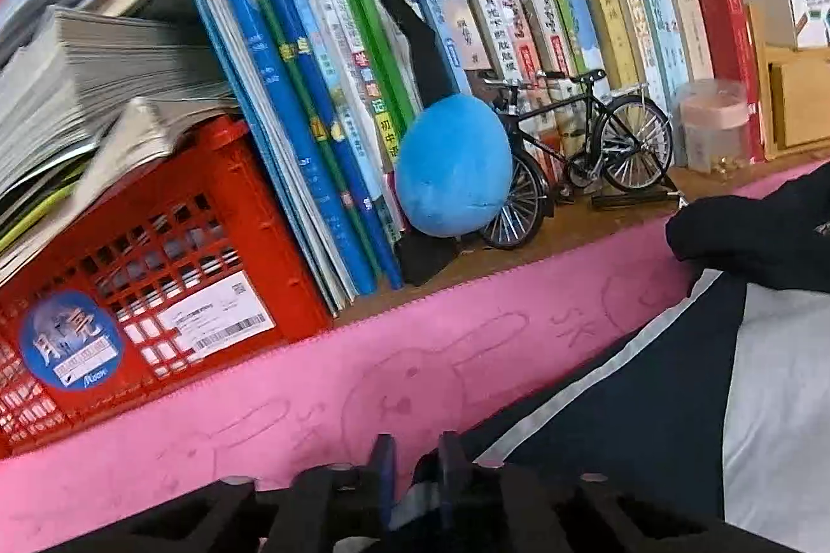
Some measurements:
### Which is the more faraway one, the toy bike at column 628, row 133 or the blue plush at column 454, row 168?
the toy bike

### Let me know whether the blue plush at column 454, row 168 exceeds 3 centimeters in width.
yes

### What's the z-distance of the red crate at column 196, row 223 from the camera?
23.9 centimeters

